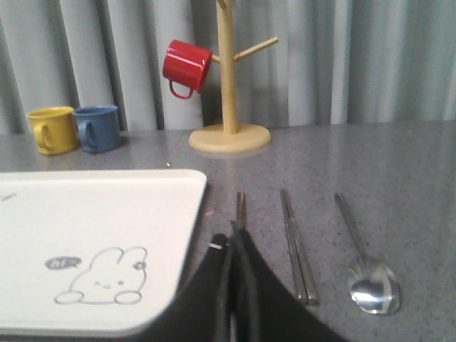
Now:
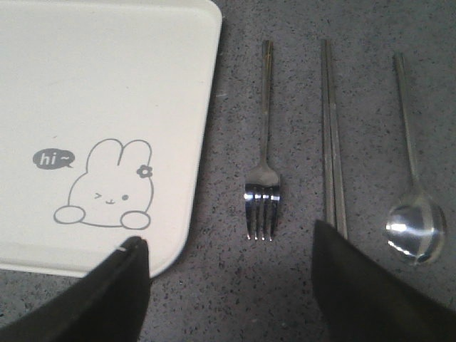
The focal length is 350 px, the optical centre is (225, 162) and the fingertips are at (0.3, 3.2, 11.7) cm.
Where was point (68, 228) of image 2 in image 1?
[67, 306]
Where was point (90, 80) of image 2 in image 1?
[102, 217]
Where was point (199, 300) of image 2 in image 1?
out of view
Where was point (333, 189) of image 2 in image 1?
[300, 267]
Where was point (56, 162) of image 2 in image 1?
[65, 264]
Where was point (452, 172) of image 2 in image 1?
[395, 253]
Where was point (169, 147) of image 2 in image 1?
[161, 250]
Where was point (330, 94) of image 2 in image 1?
[289, 214]
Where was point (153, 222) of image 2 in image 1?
[144, 298]
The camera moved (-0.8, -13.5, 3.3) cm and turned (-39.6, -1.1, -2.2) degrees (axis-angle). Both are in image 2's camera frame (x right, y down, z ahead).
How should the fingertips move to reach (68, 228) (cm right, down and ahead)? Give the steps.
Same point in image 1: (67, 306)
Lens distortion: small
Corrected for the turn = (67, 306) rotated by (39.6, 1.1, 2.2) degrees = (79, 47)
Parallax in y = 47 - 228 = -181 px
Pixels from centre = 47 - 162 = -115 px
Depth = (focal length × move down - pixels from centre × move ahead) / parallax = (350 × (-13.5) - (-115) × 3.3) / (-181) = (-4725 - (-379.5)) / (-181) = -4345.5 / (-181) = 24.0 cm
Right of the camera = (x - centre x) × depth / focal length = (68 - 225) × 24.0 / 350 = -10.8 cm
Down from the camera = (y - centre y) × depth / focal length = (228 - 162) × 24.0 / 350 = 4.5 cm
From the fingertips = (right, down, depth) - fingertips = (-10.8, 4.5, 24.0) - (0.3, 3.2, 11.7) = (-11.1, 1.3, 12.3) cm
Between the fingers? no
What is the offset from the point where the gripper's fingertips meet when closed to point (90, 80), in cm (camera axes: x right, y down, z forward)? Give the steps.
Same point in image 1: (102, 217)
Lens distortion: small
Corrected for the turn = (102, 217) rotated by (39.6, 1.1, 2.2) degrees = (95, -51)
Parallax in y = -51 - 80 = -131 px
Pixels from centre = -51 - 162 = -213 px
Depth = (focal length × move down - pixels from centre × move ahead) / parallax = (350 × (-13.5) - (-213) × 3.3) / (-131) = (-4725 - (-702.9)) / (-131) = -4022.1 / (-131) = 30.7 cm
Right of the camera = (x - centre x) × depth / focal length = (90 - 225) × 30.7 / 350 = -11.8 cm
Down from the camera = (y - centre y) × depth / focal length = (80 - 162) × 30.7 / 350 = -7.2 cm
From the fingertips = (right, down, depth) - fingertips = (-11.8, -7.2, 30.7) - (0.3, 3.2, 11.7) = (-12.1, -10.4, 19.0) cm
Between the fingers? no
